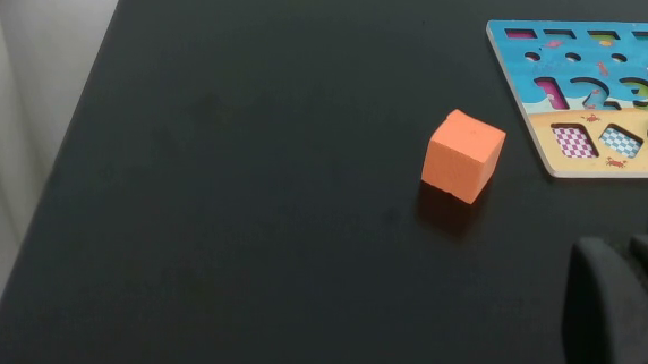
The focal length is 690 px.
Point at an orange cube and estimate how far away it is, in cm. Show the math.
Location: (462, 155)
Opposite edges: (444, 192), (478, 120)
Size in pixels = √((478 − 444)² + (192 − 120)²) = 80 px
Actual size ≈ 4.6 cm
Depth = focal length × actual size ÷ size in pixels = 690 × 4.6 ÷ 80 = 39.7 cm
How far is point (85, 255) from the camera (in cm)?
33.9
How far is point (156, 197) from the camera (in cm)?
37.5
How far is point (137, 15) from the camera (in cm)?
52.7
